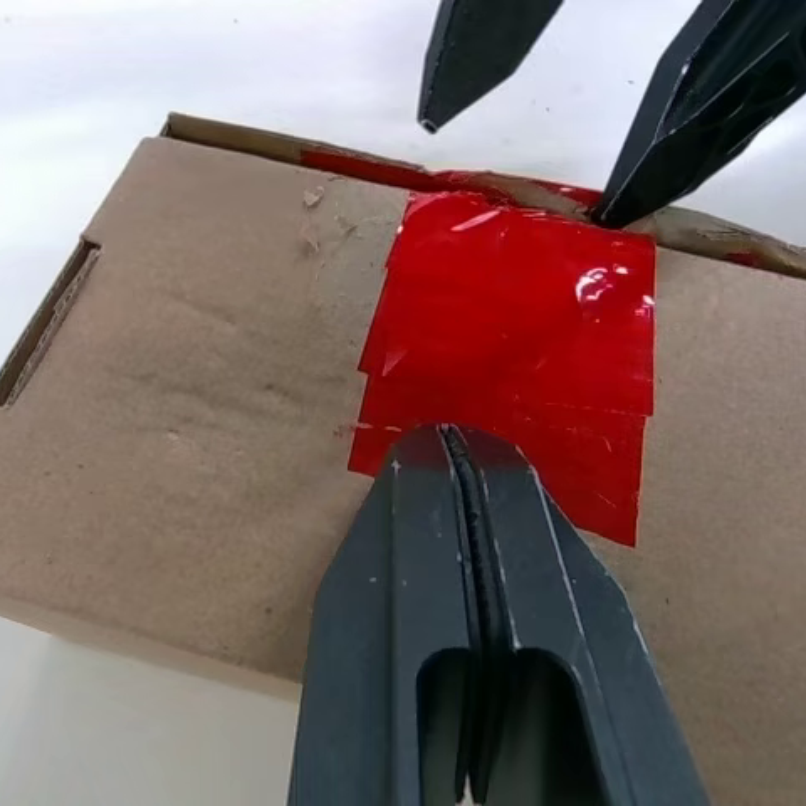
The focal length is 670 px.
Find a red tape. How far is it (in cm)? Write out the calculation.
Pixel: (511, 360)
Edge pixels: (373, 320), (654, 395)
Apparent size = sqrt((654 - 373)^2 + (395 - 320)^2) = 291 px
Real size ≈ 4.9 cm
Depth = focal length * real size / apparent size = 670 * 4.9 / 291 = 11.3 cm
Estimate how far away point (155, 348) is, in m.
0.112
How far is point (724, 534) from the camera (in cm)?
9.8
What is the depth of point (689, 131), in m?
0.111
